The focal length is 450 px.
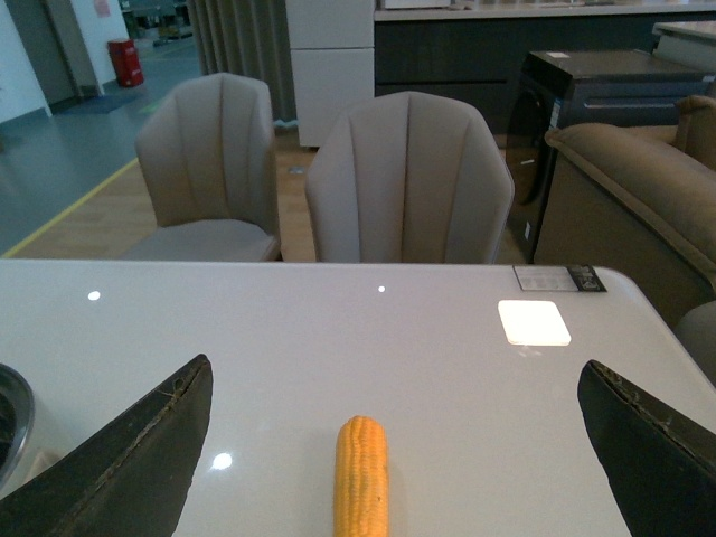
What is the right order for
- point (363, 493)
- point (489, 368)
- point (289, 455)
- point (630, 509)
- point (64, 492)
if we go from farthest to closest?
point (489, 368) > point (289, 455) > point (363, 493) > point (630, 509) > point (64, 492)

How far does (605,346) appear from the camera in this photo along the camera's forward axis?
2.026ft

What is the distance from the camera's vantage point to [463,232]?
1.033 m

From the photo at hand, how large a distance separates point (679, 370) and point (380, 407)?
39.7 cm

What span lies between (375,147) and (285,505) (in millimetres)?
783

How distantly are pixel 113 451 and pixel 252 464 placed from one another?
0.433 meters

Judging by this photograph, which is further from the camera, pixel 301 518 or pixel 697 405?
pixel 697 405

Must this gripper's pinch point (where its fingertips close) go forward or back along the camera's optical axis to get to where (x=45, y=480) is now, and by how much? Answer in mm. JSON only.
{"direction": "back", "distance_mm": 36}

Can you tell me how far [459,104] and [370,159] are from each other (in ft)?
0.749

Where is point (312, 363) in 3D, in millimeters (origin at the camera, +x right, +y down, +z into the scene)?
(-61, 119, 594)

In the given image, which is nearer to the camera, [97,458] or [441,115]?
[97,458]

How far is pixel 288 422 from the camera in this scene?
1.664 feet

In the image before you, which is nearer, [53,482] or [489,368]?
[53,482]

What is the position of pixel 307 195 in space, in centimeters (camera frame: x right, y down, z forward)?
(-11.5, -17.7, 100.7)

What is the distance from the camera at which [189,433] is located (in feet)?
0.287

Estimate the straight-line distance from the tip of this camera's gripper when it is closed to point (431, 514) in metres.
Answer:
0.376

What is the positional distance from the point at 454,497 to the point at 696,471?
0.404 meters

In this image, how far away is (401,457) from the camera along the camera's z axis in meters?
0.464

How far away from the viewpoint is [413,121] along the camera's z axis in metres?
1.001

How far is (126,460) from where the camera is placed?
0.226ft

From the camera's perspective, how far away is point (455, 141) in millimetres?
990

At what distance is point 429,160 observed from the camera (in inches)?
39.84

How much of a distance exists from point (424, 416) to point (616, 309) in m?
0.383

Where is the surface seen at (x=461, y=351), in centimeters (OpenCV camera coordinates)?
(14.1, 10.7, 61.1)

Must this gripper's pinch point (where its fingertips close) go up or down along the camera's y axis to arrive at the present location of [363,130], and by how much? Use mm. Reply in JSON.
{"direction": "up", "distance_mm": 345}

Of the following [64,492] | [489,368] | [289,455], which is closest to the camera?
[64,492]

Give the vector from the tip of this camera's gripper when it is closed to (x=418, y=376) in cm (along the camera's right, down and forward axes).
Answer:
(7.0, 10.9, 47.2)
